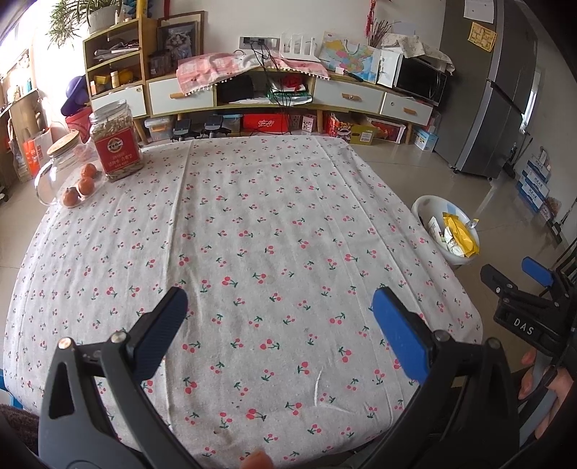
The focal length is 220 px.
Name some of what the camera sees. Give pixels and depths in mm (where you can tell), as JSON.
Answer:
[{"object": "wooden lid", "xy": [63, 144]}, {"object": "cherry-print tablecloth", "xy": [252, 235], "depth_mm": 299}, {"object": "red-labelled jar", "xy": [115, 143], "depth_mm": 313}]

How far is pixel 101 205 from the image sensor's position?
30.9 centimetres

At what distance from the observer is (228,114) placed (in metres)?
1.15

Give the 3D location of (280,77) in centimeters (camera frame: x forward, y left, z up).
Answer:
(109.3, -0.9, 87.9)

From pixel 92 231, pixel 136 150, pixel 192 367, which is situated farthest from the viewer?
pixel 136 150

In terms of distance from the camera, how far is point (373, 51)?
1048 mm

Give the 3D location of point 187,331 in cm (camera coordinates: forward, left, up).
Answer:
(19.8, 9.5, -10.7)

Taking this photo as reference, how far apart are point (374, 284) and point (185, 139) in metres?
1.24

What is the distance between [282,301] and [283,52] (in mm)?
1385

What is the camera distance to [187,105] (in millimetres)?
1006

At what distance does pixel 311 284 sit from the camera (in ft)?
0.83

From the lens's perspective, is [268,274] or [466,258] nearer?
[268,274]

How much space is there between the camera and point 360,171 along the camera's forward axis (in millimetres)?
450

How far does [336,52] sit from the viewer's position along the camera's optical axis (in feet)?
3.53

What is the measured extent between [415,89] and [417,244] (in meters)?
1.37

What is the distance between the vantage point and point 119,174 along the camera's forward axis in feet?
1.17

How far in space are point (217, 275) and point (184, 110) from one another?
1.13 meters

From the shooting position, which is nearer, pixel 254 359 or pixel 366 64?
pixel 254 359
